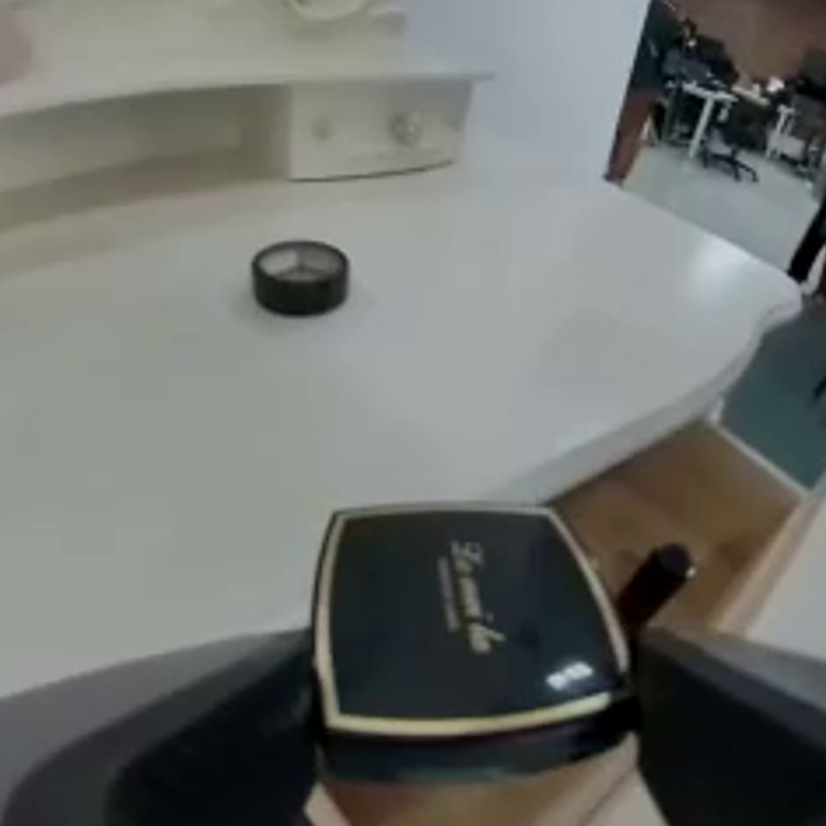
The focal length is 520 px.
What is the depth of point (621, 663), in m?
0.09
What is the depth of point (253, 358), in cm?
22.5
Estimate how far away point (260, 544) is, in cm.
16.0
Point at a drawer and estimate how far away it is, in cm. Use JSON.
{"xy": [337, 127], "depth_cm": 37.1}
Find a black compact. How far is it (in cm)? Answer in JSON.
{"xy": [470, 652], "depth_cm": 9.5}
